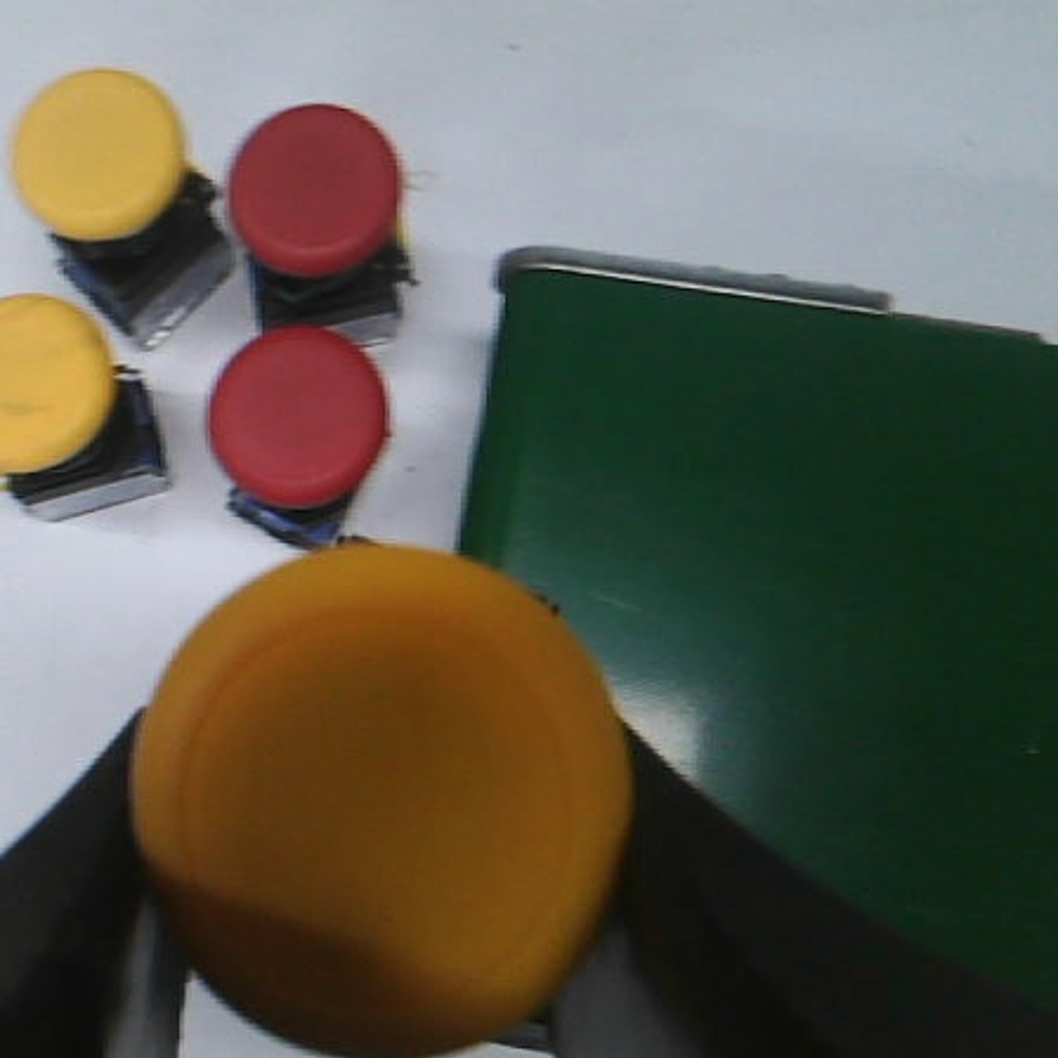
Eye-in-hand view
Operator: Could you estimate how far the green conveyor belt is from the camera?
Robot: 23.3 centimetres from the camera.
Operator: How broad is the yellow button?
Robot: Approximately 3.9 centimetres.
